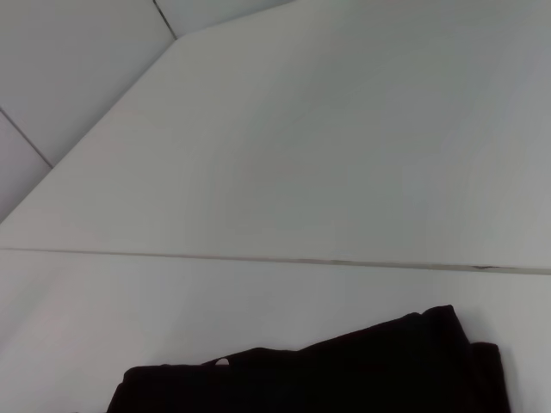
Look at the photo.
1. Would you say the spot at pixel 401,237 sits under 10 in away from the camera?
No
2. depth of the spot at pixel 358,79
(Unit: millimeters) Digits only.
623
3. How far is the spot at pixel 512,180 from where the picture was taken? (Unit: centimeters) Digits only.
40.1
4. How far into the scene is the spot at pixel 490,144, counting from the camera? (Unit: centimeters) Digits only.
44.1
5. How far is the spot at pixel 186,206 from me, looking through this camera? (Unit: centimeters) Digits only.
58.1
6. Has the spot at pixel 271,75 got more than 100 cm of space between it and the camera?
No
